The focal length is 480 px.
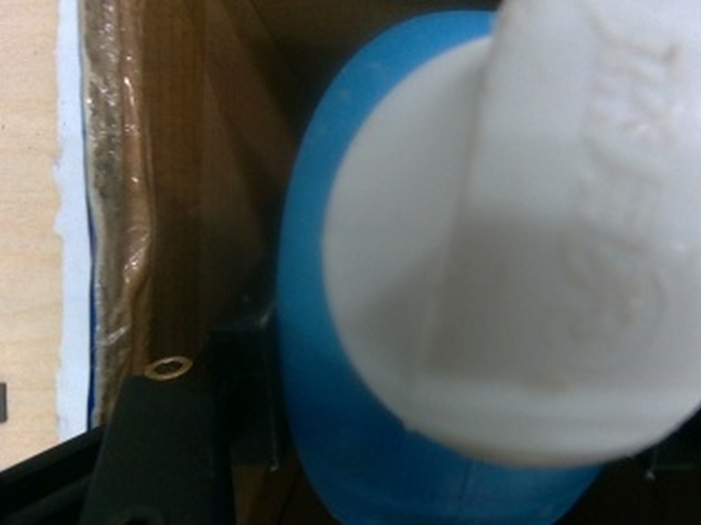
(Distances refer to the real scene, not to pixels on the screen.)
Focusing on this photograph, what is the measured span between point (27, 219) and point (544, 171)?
286 mm

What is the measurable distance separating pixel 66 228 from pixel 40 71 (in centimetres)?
8.2

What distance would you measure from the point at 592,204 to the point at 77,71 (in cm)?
27.4

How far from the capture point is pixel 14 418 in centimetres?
27.4

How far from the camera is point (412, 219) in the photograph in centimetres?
6.1

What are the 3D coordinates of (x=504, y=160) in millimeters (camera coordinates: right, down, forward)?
(18, -12, 55)

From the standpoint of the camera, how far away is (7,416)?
0.274m

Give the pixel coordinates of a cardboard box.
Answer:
(185, 173)

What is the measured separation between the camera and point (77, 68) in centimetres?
25.3

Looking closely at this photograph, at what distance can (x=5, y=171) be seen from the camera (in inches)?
10.49

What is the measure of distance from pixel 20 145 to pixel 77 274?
7.5 cm

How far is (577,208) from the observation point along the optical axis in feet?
0.177

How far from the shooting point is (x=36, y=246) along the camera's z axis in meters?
0.266

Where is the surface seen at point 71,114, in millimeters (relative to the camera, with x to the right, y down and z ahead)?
(-141, -75, 255)

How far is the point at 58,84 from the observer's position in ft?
0.846
